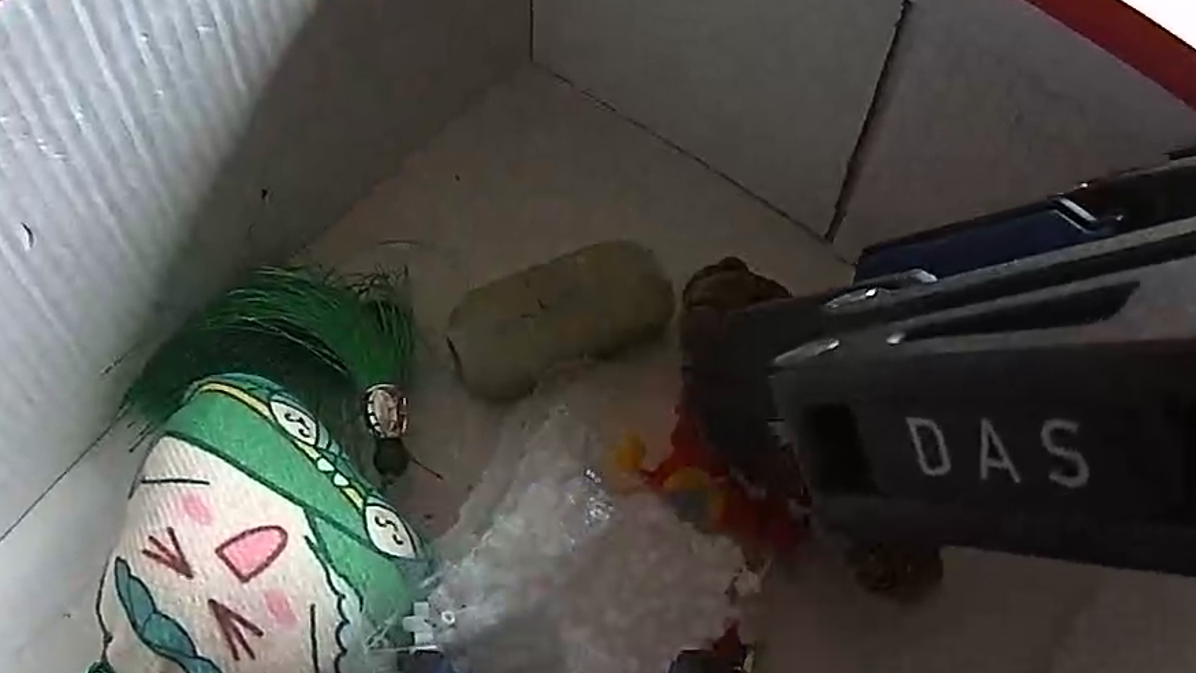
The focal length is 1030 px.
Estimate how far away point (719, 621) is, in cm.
18.5
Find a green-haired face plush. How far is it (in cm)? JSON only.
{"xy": [245, 534], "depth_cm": 16.7}
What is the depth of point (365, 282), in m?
0.236
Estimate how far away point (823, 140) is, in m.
0.225
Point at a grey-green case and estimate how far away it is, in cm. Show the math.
Position in the image: (559, 315)
Opposite edges: (451, 363), (663, 271)
Apparent size = √((663 − 451)² + (363 − 271)²) = 231 px
Physical size ≈ 5.2 cm
Depth = focal length × physical size / apparent size = 1030 × 5.2 / 231 = 23.2 cm
